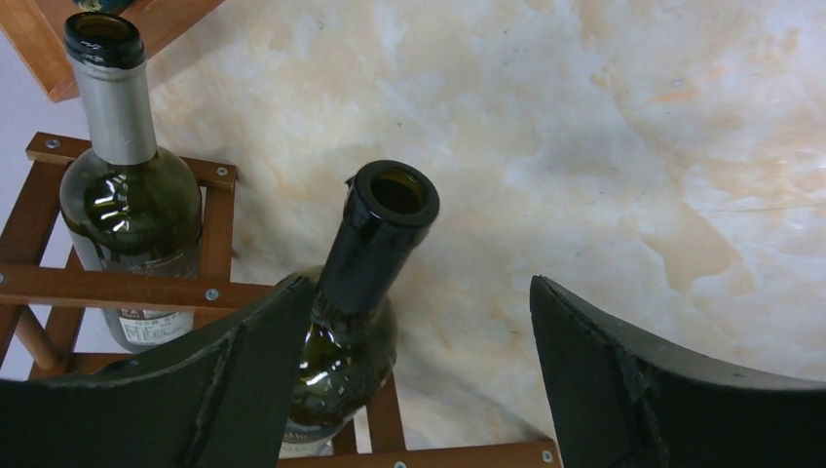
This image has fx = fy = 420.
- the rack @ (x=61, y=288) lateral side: Left.
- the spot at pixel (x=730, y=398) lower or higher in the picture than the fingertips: Lower.
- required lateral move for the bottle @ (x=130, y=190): Left.
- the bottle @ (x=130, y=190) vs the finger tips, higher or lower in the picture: Higher.
